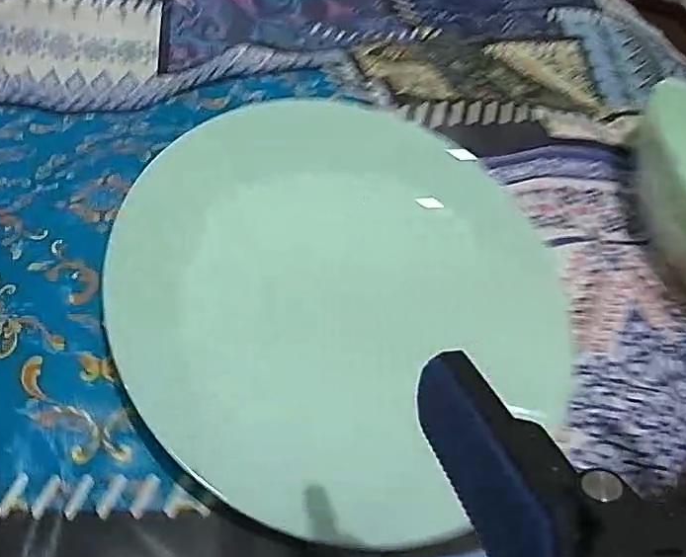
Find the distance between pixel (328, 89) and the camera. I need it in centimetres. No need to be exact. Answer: 30cm.
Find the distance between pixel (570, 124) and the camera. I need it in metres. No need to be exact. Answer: 0.31m.
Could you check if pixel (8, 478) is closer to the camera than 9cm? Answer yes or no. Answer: No.
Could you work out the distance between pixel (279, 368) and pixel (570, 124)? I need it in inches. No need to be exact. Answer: 8in.
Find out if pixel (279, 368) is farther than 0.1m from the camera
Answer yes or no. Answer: Yes.
